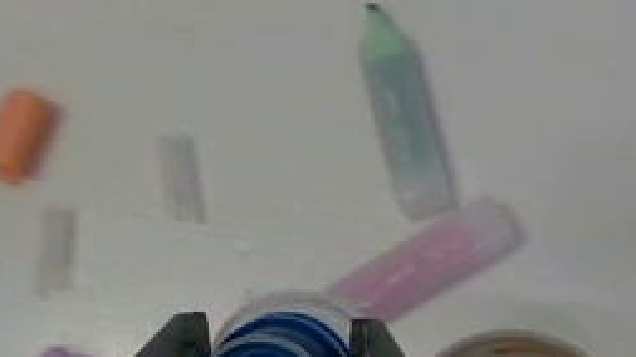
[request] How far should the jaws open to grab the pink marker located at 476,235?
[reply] Approximately 26 millimetres.
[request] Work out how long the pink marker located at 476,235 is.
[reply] Probably 76 millimetres.
